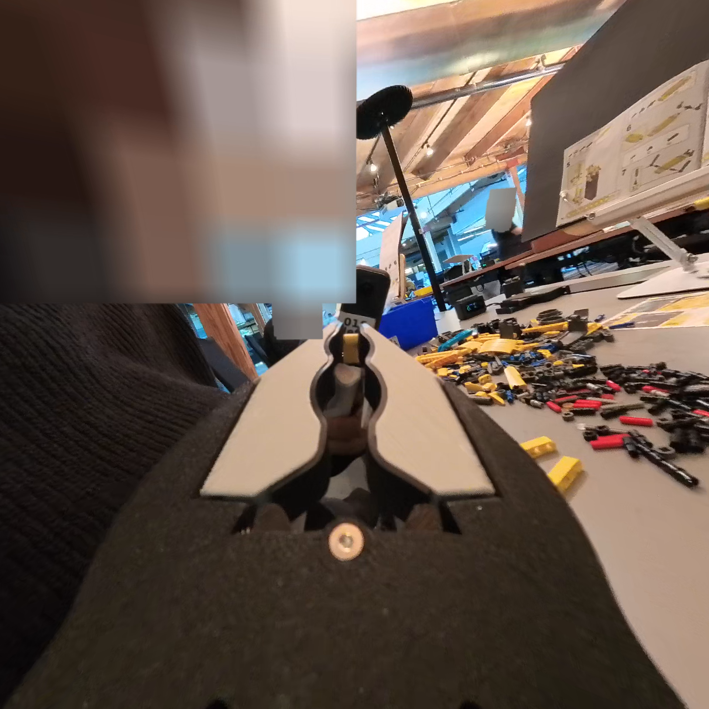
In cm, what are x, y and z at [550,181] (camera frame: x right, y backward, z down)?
(35.7, -54.1, -31.4)

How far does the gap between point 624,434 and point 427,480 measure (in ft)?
0.641

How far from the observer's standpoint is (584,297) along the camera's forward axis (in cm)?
59.1

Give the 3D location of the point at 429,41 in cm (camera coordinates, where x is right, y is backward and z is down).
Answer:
(62.6, -249.0, -261.6)

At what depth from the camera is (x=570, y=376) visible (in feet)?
0.944

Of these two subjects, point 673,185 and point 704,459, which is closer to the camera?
point 704,459

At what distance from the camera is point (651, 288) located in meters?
0.459

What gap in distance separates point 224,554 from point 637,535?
0.172m

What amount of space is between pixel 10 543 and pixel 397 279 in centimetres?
153.6

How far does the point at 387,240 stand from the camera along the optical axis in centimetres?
169.3

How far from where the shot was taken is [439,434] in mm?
78

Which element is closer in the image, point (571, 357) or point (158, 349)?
point (158, 349)

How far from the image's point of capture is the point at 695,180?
1.128 ft

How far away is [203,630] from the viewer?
0.042 m

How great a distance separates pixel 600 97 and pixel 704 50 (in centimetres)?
12.7

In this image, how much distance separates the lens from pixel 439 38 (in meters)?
2.501
